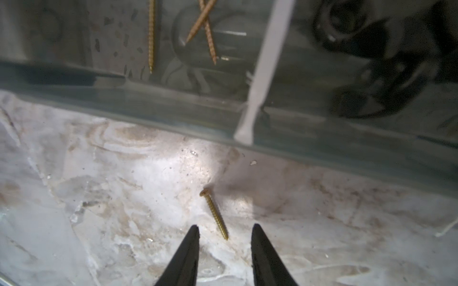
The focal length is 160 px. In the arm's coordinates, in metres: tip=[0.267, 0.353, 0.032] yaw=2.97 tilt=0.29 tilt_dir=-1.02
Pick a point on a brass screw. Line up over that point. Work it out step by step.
Brass screw: at (205, 193)
Where the gripper would land: (228, 216)
Gap right in the image ≈ -0.014 m
Gap up in the image ≈ 0.016 m
Image right, in the arm's axes = (cos(yaw), sin(yaw)) = (cos(2.97), sin(2.97)) = (-0.985, 0.171)
Image up, in the arm's axes = (-sin(yaw), cos(yaw)) = (-0.171, -0.985)
Move = gap right · image right + gap up · image up = -0.014 · (-0.985, 0.171) + 0.016 · (-0.171, -0.985) = (0.011, -0.018) m
Target = tip + move = (0.267, 0.353) + (0.011, -0.018) = (0.278, 0.335) m
Distance to move = √(0.011² + (-0.018)²) = 0.021 m
Lined up before the move (within 0.02 m)? 0.021 ≥ 0.02, so no
